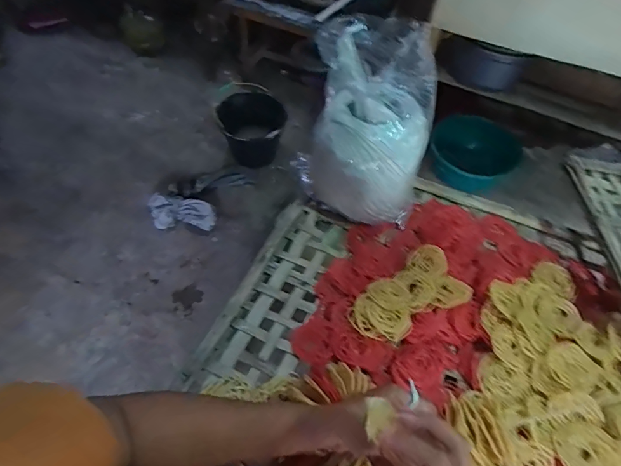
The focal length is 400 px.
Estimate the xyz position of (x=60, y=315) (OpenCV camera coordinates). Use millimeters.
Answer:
(-982, 322, 1566)

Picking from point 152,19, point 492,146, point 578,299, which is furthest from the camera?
point 152,19

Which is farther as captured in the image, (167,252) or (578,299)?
(167,252)

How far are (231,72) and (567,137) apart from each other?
6.408ft

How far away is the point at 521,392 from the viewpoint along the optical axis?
21.08 inches

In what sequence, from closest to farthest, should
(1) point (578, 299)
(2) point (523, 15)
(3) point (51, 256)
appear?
(1) point (578, 299) → (2) point (523, 15) → (3) point (51, 256)

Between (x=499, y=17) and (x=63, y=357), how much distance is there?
2.124 meters

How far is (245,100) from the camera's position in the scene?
201.4cm

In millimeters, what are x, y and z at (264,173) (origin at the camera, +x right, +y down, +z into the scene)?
(-229, -296, 1990)

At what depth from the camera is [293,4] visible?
78.44 inches

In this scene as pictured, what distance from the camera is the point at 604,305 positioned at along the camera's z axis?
0.658 meters

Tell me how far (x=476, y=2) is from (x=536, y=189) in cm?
97.8

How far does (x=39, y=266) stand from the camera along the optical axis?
1.776 m

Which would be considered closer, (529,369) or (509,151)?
(529,369)

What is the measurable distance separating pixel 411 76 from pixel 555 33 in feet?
4.537

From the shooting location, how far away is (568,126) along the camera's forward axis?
1.899 metres

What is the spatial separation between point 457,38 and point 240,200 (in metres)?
1.206

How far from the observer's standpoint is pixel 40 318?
61.74 inches

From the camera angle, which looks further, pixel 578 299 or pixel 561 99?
pixel 561 99

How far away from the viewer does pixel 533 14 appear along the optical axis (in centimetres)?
152.2

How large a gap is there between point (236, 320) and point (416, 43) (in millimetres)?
473

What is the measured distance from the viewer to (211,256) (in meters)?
1.710

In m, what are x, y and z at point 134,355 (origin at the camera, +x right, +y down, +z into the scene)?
(-0.688, 0.482, 1.566)
